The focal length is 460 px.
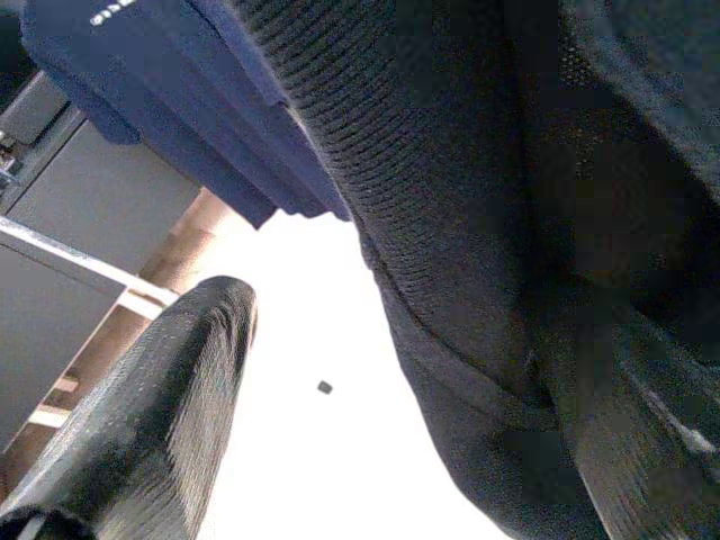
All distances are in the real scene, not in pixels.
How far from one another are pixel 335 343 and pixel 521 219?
819mm

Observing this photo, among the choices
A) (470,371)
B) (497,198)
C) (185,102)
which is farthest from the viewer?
(185,102)

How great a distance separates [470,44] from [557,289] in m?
0.051

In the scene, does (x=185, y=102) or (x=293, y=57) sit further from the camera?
(x=185, y=102)

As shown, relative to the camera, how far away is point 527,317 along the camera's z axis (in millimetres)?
97

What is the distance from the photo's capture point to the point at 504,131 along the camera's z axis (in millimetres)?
76

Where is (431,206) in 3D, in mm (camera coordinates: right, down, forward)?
(11, -10, 76)

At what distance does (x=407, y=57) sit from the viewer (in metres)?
0.061

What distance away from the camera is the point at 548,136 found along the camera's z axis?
3.09 inches

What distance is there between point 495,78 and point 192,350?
6.3cm

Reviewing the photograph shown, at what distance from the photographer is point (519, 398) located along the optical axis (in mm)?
101

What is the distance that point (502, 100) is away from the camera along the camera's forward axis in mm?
73

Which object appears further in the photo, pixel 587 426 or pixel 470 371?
pixel 470 371

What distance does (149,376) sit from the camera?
2.46 inches

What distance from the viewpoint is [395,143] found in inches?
2.66

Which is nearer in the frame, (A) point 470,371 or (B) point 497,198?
(B) point 497,198

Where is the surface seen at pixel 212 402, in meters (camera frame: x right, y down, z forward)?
(-0.024, 0.021, 0.070)

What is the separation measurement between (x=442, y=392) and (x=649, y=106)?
76 mm

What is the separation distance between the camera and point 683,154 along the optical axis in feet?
0.211

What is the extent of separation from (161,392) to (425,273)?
51 mm

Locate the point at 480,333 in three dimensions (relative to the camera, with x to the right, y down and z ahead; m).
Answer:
(0.026, 0.015, 0.101)

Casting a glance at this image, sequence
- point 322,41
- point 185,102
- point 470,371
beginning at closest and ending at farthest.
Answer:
point 322,41, point 470,371, point 185,102
